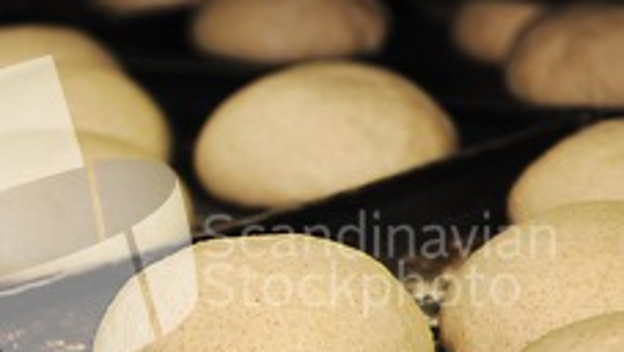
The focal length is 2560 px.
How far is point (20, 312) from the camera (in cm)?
134.5
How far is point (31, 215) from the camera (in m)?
1.473
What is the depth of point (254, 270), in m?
1.253
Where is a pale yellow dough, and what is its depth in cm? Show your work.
Position in the image: (270, 342)
Opposite edges: (94, 350), (430, 334)
Apparent size = sqrt((430 - 94)^2 + (350 - 334)^2) = 336 px
Real size ≈ 16.0 cm
Depth = focal length * real size / apparent size = 2560 * 16.0 / 336 = 121.9 cm
